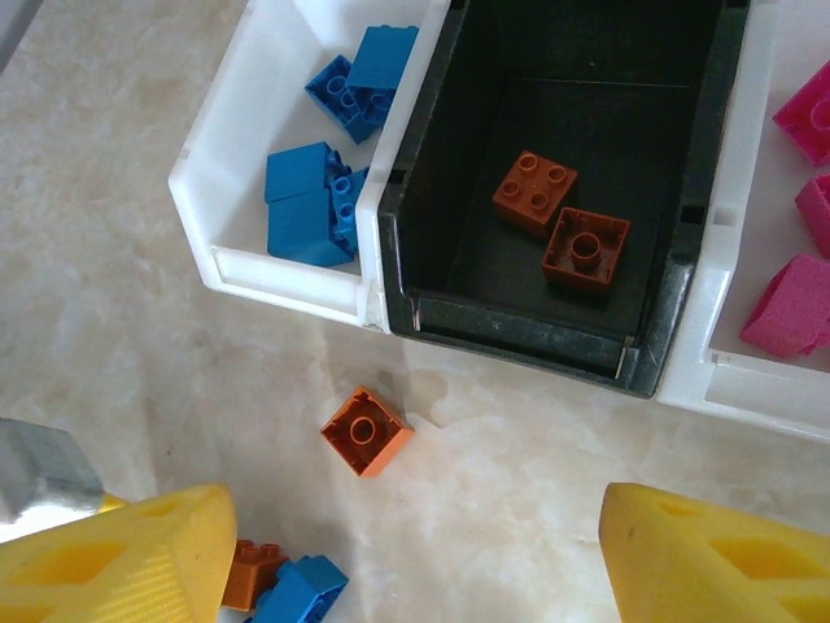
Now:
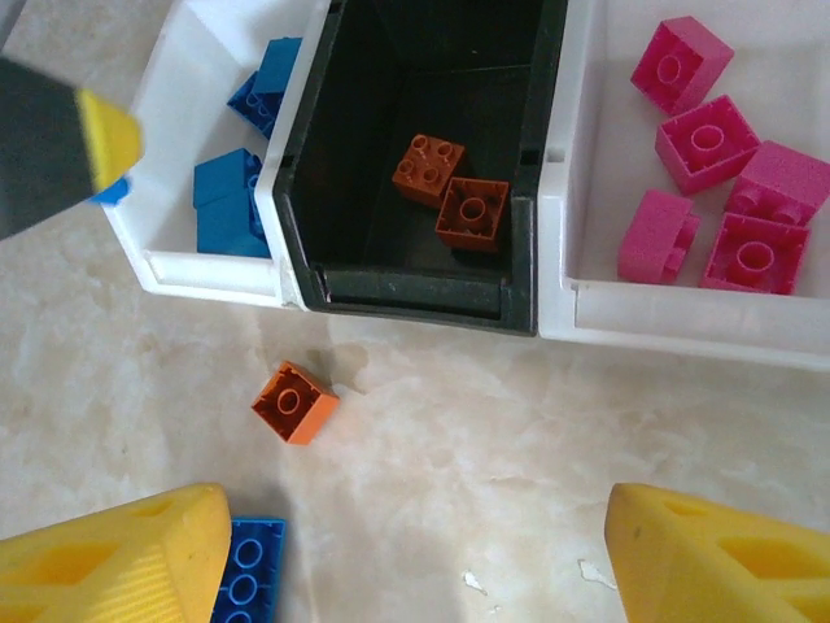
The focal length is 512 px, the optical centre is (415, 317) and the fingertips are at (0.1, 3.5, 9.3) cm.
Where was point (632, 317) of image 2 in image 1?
[774, 399]
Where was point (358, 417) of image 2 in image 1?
[433, 452]
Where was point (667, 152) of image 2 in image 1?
[817, 211]
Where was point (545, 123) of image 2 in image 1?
[711, 175]
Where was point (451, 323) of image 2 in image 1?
[554, 371]
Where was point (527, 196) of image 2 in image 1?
[687, 260]
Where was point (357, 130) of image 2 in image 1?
[462, 141]
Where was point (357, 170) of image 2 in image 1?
[456, 185]
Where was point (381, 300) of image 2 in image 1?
[479, 337]
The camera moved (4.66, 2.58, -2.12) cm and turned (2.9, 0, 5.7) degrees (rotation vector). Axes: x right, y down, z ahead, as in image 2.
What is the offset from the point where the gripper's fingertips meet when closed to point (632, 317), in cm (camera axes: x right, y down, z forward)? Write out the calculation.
Match in image 1: (774, 399)
Lens distortion: small
Corrected for the turn = (774, 399) rotated by (-2.9, 0, -5.7) degrees = (784, 389)
Shift in x = 784 - 632 = 152 px
Pixels from centre = 784 - 415 = 369 px
Depth = (focal length * move right - pixels from centre * move ahead) / shift = (512 * 4.66 - 369 * (-2.12)) / 152 = (2385.92 - (-782.28)) / 152 = 3168.2 / 152 = 20.8 cm
Right of the camera = (x - centre x) * depth / focal length = (632 - 415) * 20.8 / 512 = 8.8 cm
Down from the camera = (y - centre y) * depth / focal length = (317 - 317) * 20.8 / 512 = 0.0 cm
Offset = (right, down, depth) - fingertips = (8.8, 0.0, 20.8) - (0.1, 3.5, 9.3) = (8.7, -3.5, 11.5) cm
If I closed now, would that point be between the fingertips? no
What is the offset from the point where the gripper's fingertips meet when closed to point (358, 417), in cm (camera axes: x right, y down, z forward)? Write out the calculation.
Match in image 1: (433, 452)
Lens distortion: small
Corrected for the turn = (433, 452) rotated by (-2.9, 0, -5.7) degrees = (448, 478)
Shift in x = 448 - 358 = 90 px
Pixels from centre = 448 - 415 = 33 px
Depth = (focal length * move right - pixels from centre * move ahead) / shift = (512 * 4.66 - 33 * (-2.12)) / 90 = (2385.92 - (-69.96)) / 90 = 2455.88 / 90 = 27.3 cm
Right of the camera = (x - centre x) * depth / focal length = (358 - 415) * 27.3 / 512 = -3.0 cm
Down from the camera = (y - centre y) * depth / focal length = (417 - 317) * 27.3 / 512 = 5.3 cm
Offset = (right, down, depth) - fingertips = (-3.0, 5.3, 27.3) - (0.1, 3.5, 9.3) = (-3.1, 1.8, 18.0) cm
If I closed now, would that point be between the fingertips? no
